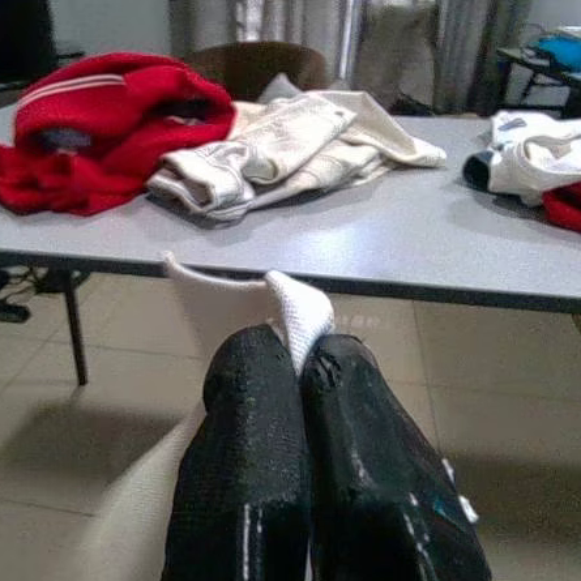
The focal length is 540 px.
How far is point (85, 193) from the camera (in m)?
0.51
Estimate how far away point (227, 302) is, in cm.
11.8
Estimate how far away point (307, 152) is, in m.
0.57
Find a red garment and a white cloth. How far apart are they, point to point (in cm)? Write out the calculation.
Red garment: at (137, 107), depth ~ 54.6 cm
White cloth: at (315, 140), depth ~ 58.4 cm
Gap across the image ~ 18.8 cm
Depth gap = 58.4 - 54.6 = 3.8 cm
Straight-line distance = sqrt(gap across the image**2 + depth gap**2) = sqrt(18.8**2 + 3.8**2) = 19.2 cm
